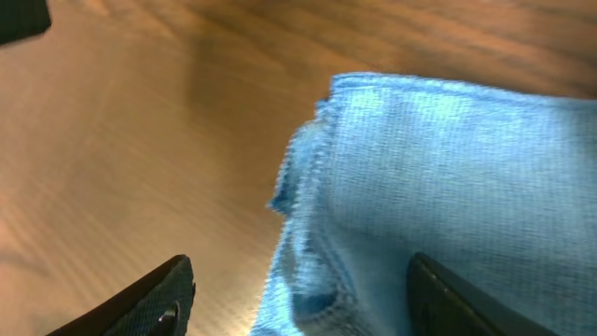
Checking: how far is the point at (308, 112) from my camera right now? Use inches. Roughly 6.2 inches
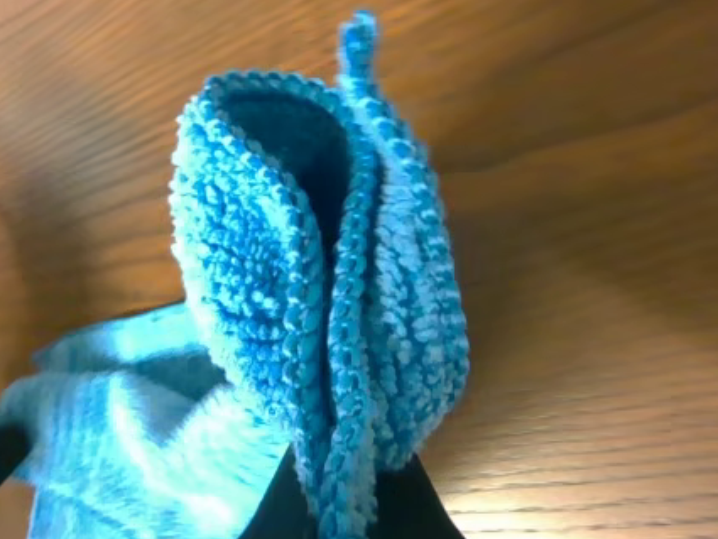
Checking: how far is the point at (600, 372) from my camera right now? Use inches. Roughly 6.1 inches
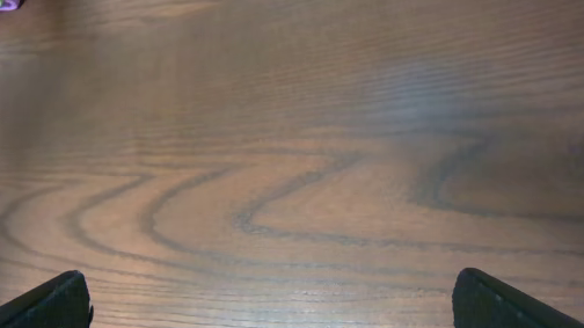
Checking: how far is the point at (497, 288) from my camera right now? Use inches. Roughly 3.3 inches
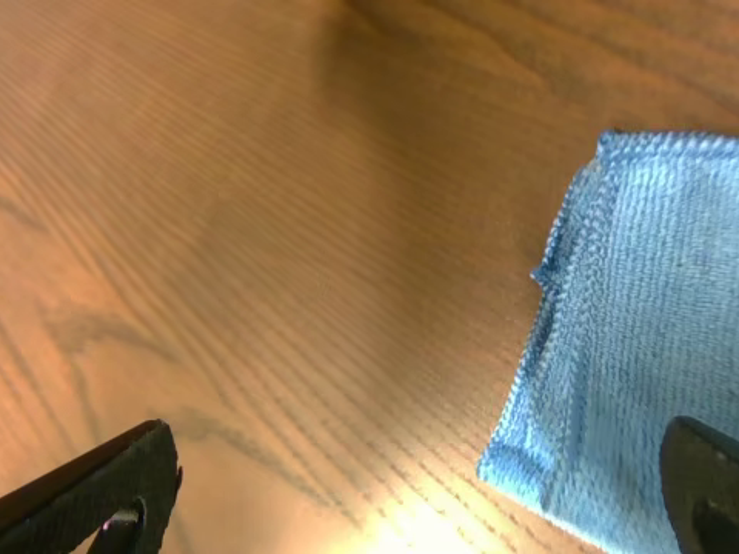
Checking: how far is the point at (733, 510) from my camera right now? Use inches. Roughly 2.8 inches
